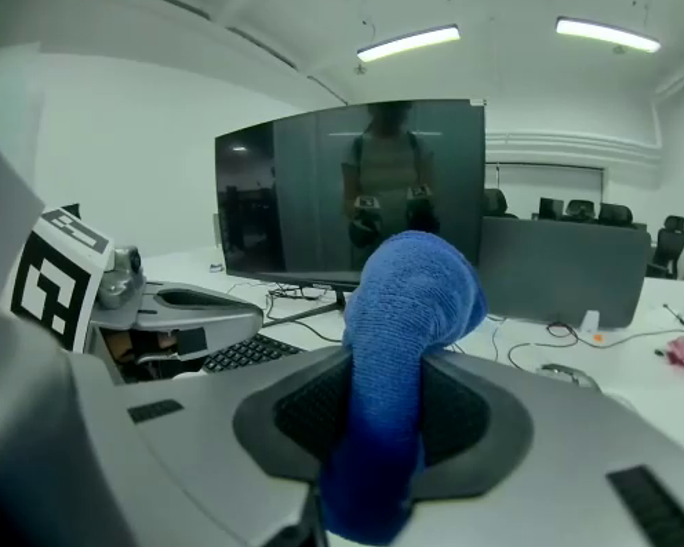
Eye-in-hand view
Along the viewing direction, how far away is the spot at (440,332)?
98 mm or so.

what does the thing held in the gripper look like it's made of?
soft, fuzzy fabric

How much farther away does the spot at (429,124) sit than the cloth at (403,303)?
Approximately 171 mm.

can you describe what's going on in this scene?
a gripper is holding up a bunched blue cloth over a white desk in an office-like room. behind it there's a large dark monitor with a person reflected in it, plus a keyboard and some loose cables. a second device with a black and white marker is off to the left, and there are black chairs in the background.

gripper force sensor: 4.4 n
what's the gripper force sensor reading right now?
4.4 n

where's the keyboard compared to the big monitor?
the keyboard is on the desk in front of the monitor, towards its left side.

please estimate depth for the keyboard at (251,356)
It's roughly 367 mm from the lens.

